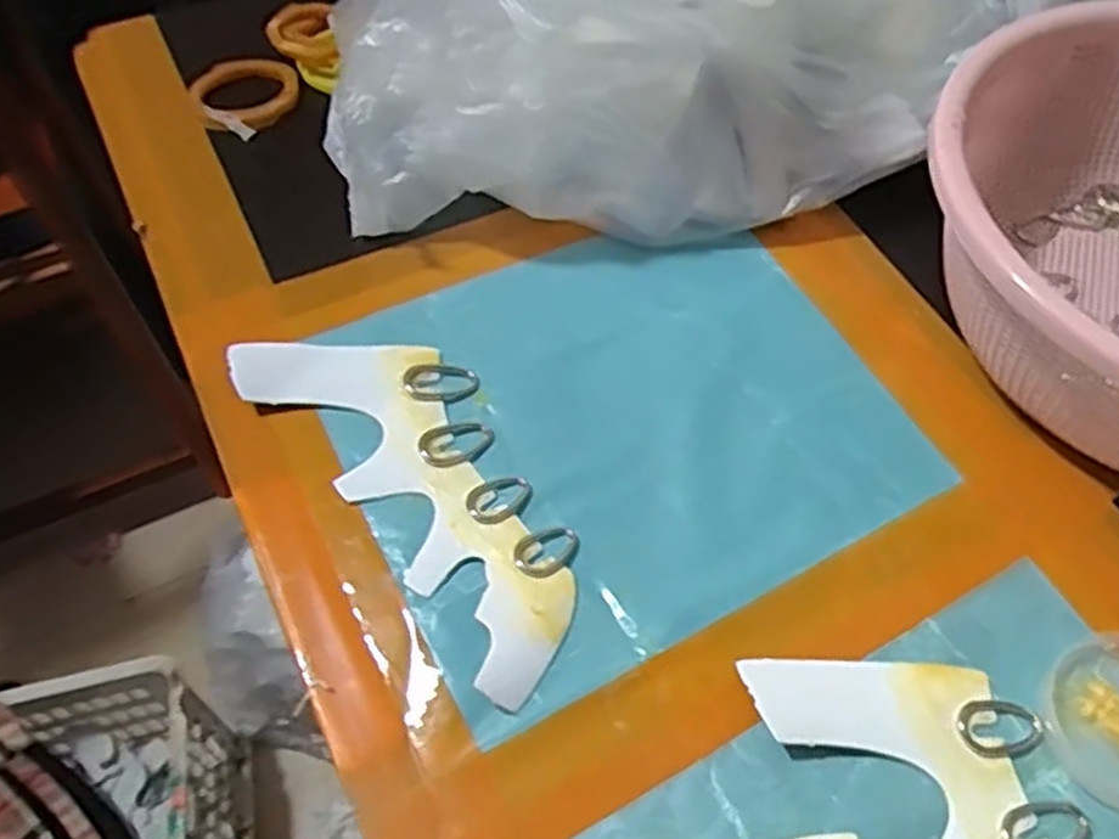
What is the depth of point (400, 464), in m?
0.393
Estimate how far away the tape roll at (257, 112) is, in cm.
54.7
